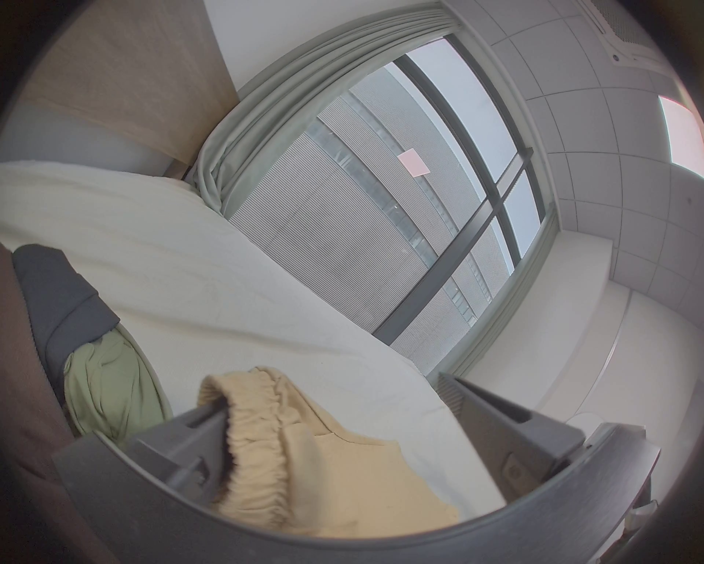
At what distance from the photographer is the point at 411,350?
1510 mm

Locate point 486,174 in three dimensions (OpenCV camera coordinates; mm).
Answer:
(1151, -920, 1280)

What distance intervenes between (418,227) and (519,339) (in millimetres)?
1597

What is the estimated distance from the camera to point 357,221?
1.155m

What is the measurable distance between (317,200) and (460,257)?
3.692 feet

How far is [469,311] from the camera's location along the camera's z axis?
1.634 meters

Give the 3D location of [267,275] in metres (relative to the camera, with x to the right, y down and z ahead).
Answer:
(-0.320, -0.028, 0.685)

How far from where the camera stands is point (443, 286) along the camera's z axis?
1.419 meters

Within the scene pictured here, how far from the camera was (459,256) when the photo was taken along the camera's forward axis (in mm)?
1343

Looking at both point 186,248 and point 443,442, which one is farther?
point 443,442

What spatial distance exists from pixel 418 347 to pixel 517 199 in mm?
1804

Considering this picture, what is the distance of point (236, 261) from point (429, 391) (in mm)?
1226

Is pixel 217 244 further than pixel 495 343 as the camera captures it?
No

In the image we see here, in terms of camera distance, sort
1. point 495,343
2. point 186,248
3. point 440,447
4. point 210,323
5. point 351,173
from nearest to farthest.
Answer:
point 210,323, point 186,248, point 440,447, point 351,173, point 495,343

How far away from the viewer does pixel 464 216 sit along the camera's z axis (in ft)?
4.659

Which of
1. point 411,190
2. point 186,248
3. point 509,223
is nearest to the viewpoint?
point 186,248

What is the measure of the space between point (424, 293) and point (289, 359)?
1212 mm

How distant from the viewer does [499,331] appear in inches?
64.91

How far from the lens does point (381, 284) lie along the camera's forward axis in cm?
136.4

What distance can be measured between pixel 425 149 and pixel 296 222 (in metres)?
1.025

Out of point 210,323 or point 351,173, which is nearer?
point 210,323

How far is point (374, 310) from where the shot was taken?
1.423 metres

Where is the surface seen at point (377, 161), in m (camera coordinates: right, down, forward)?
(0.161, -0.752, 1.058)
